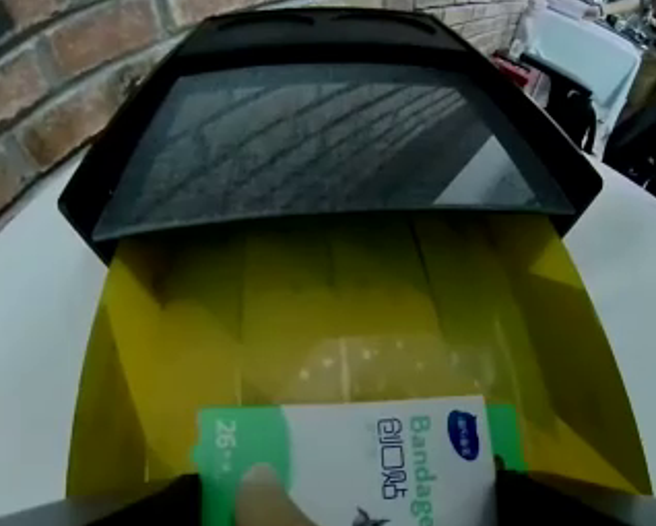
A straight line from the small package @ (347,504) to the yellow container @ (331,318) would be 8 centimetres long.
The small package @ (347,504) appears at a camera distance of 7 centimetres.
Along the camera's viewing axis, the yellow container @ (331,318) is 14 centimetres out.
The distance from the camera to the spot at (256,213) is 12 centimetres.
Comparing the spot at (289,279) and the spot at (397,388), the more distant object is the spot at (289,279).
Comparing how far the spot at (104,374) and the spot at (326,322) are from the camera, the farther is the spot at (326,322).
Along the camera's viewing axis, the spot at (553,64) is 76 centimetres out.
